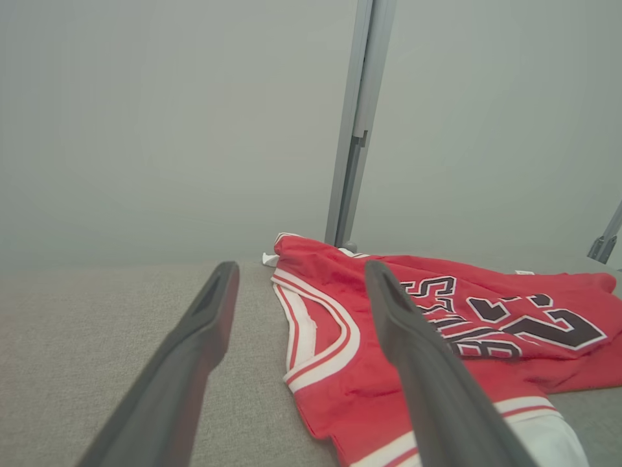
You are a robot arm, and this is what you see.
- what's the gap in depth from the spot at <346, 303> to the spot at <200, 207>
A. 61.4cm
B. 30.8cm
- B.
